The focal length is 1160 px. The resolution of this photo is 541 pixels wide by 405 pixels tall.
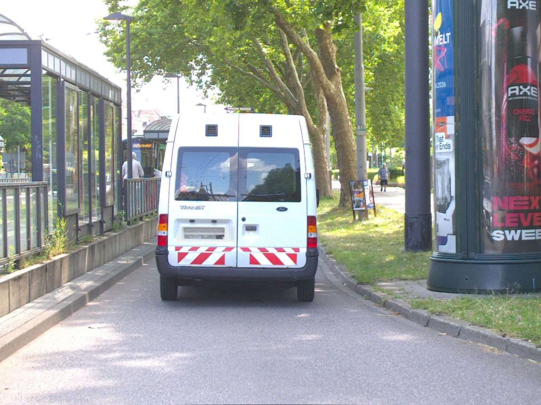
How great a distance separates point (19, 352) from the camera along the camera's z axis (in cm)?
980

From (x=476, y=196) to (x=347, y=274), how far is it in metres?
4.66

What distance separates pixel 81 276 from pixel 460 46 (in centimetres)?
581

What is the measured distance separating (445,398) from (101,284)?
26.8 ft

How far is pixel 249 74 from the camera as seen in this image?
74363 mm

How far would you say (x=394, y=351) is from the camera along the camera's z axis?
10.3 meters

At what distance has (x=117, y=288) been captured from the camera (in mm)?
15821

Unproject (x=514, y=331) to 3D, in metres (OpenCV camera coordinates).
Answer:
(2.22, 1.18, 10.59)

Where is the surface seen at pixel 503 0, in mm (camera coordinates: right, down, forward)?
(2827, -2441, 14061)

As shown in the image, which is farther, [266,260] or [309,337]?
[266,260]

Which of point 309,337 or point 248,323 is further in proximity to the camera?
point 248,323

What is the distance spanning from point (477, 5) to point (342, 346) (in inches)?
215

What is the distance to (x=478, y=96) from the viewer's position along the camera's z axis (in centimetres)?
1411

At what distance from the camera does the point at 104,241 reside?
18.2 metres

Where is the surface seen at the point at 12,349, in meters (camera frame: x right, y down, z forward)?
(-2.17, 1.22, 9.71)

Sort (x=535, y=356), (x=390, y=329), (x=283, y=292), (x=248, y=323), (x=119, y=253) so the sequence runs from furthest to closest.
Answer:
(x=119, y=253)
(x=283, y=292)
(x=248, y=323)
(x=390, y=329)
(x=535, y=356)

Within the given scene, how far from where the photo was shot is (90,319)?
12.6 m

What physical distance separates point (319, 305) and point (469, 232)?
2.10 metres

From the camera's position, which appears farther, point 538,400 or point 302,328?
point 302,328

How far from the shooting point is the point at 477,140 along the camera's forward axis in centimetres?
1412

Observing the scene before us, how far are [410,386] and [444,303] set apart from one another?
5.37 meters

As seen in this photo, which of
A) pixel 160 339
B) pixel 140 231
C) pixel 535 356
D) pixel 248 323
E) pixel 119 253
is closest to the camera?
pixel 535 356

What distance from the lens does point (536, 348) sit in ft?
31.6
